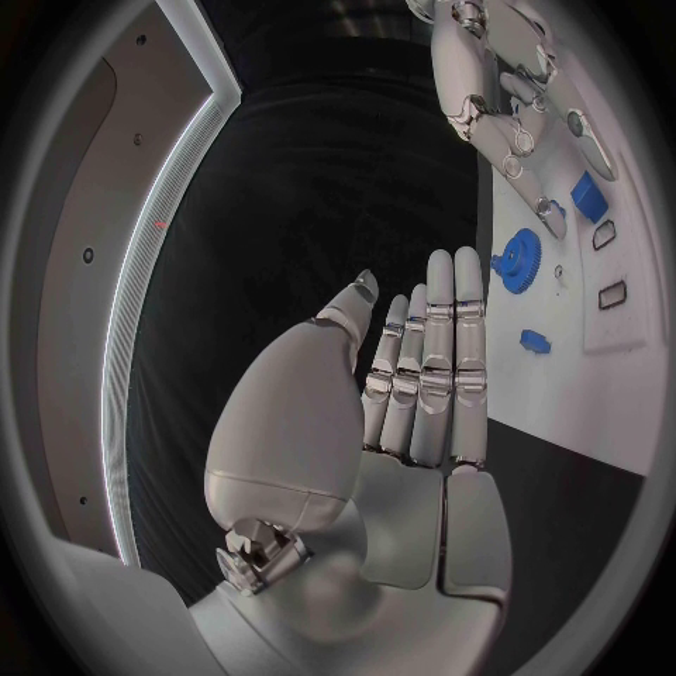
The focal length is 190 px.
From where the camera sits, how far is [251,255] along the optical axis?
675 mm

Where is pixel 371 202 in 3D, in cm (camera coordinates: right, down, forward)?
(11.2, -40.9, 63.4)

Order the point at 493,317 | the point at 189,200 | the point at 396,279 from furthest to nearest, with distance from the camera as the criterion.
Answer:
the point at 189,200, the point at 396,279, the point at 493,317

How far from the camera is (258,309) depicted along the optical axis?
2.116ft

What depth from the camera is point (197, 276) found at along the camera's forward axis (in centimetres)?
71.6

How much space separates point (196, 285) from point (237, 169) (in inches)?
20.82

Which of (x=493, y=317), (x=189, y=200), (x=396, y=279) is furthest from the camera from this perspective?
(x=189, y=200)

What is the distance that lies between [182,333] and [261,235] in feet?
1.652

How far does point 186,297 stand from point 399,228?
93.7 centimetres

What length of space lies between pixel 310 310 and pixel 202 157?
123.5 cm

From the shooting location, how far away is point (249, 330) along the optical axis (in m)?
0.641

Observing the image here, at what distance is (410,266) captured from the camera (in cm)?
59.6

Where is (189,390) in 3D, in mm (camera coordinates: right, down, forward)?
(-639, 170, 656)

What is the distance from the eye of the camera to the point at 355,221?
634 mm

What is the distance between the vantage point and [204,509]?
1.915 feet

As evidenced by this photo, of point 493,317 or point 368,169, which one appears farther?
point 368,169

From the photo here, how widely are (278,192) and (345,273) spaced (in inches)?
17.07

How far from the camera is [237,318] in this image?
653 mm

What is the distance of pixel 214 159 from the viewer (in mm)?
825

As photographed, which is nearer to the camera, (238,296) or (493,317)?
(493,317)

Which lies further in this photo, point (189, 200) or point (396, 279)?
point (189, 200)

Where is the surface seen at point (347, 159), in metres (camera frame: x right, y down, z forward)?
(0.027, -0.604, 0.667)

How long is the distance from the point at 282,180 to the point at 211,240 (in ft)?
1.275
